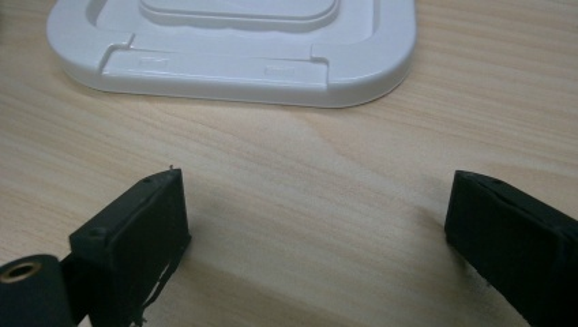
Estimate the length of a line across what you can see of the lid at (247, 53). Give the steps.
Real size: about 14.7 cm
Endpoints: (57, 53), (412, 53)
Size in the image = 412 - 57 = 355 px
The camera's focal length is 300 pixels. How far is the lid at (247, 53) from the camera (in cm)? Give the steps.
Depth = focal length * real size / size in the image = 300 * 14.7 / 355 = 12.4 cm
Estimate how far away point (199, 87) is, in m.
0.12
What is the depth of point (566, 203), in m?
0.10
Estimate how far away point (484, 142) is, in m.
0.12
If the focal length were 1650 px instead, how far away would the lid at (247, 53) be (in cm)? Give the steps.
Depth = focal length * real size / size in the image = 1650 * 14.7 / 355 = 68.3 cm
